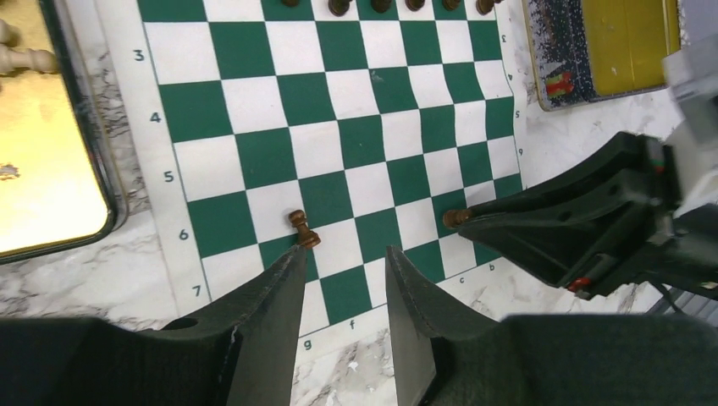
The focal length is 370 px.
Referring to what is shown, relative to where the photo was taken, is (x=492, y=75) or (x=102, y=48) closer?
(x=102, y=48)

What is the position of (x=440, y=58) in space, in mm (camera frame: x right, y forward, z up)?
(68, 317, 129)

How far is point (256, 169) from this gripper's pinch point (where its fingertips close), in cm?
12.6

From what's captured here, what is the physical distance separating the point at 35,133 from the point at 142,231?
0.242ft

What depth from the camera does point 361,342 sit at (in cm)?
28.8

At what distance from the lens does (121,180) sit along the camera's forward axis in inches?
8.41

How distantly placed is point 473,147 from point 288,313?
27.1 centimetres

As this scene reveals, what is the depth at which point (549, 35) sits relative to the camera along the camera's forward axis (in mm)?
348

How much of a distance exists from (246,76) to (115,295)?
0.520ft

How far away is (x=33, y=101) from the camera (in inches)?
7.66

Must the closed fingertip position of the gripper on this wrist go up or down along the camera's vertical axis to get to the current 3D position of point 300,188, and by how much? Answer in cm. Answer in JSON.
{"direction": "up", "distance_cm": 3.2}

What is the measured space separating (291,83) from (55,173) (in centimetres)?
14.9

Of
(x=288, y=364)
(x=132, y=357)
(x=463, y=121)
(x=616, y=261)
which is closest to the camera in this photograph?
(x=132, y=357)

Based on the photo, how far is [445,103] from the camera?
0.32 meters

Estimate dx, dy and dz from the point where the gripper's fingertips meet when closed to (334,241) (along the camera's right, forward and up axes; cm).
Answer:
(-1.3, 12.5, -0.7)

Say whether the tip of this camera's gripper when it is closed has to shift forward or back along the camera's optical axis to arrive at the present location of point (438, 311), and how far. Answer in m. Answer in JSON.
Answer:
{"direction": "back", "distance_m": 0.068}

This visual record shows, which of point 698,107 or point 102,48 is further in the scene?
point 102,48

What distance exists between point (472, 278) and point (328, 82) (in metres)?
0.21

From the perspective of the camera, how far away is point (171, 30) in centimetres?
22.5

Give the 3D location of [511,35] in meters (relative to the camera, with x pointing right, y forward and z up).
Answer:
(0.145, 0.355, 0.167)

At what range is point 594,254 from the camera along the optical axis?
0.23 meters

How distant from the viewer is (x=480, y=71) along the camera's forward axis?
337 mm

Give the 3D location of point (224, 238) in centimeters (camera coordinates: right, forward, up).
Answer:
(-9.0, 24.0, -2.0)

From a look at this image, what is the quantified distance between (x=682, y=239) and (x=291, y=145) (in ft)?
0.81

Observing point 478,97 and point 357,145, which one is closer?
point 357,145

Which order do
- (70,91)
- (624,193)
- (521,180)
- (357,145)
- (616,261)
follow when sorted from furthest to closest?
(521,180)
(357,145)
(616,261)
(624,193)
(70,91)

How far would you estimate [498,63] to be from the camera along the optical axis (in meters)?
0.35
